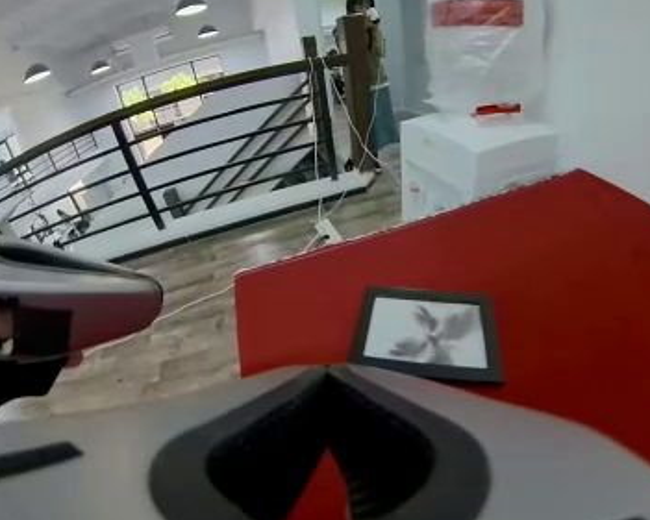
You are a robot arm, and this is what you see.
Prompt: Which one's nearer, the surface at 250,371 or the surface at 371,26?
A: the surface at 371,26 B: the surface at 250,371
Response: B

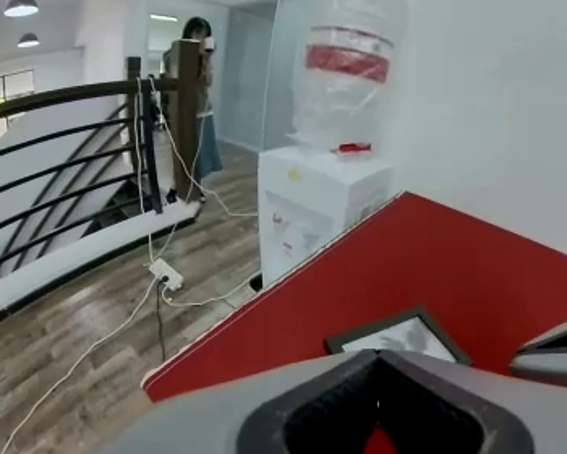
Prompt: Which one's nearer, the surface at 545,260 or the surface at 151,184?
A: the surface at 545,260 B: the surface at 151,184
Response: A

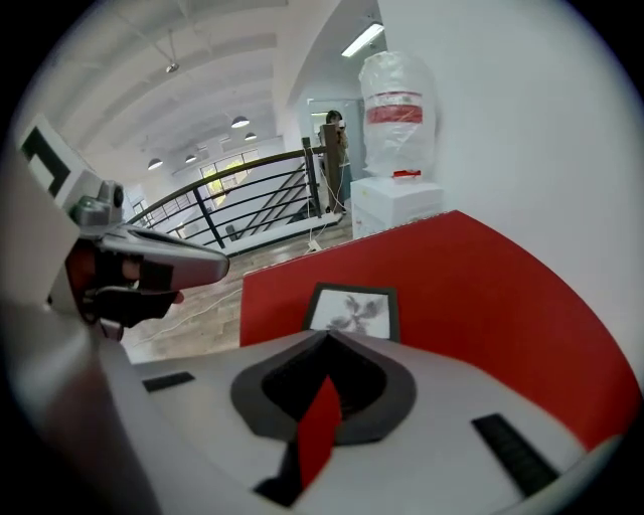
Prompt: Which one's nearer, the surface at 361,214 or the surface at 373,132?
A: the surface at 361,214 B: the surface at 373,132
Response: B

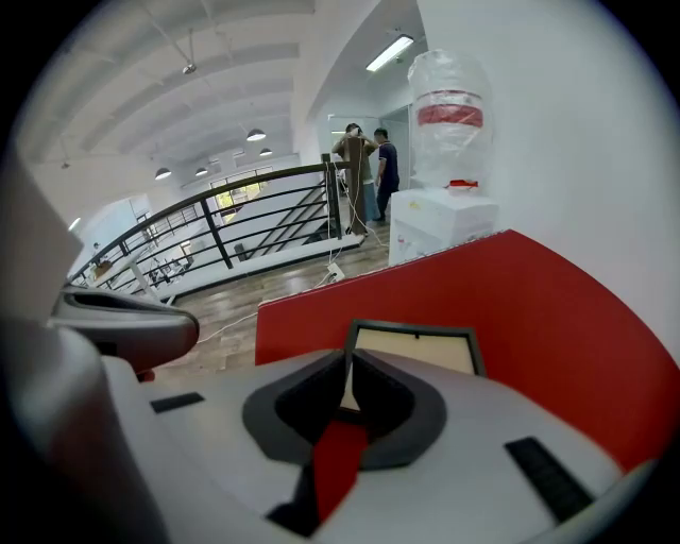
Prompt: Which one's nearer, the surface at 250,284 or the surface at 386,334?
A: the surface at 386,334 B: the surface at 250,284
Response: A

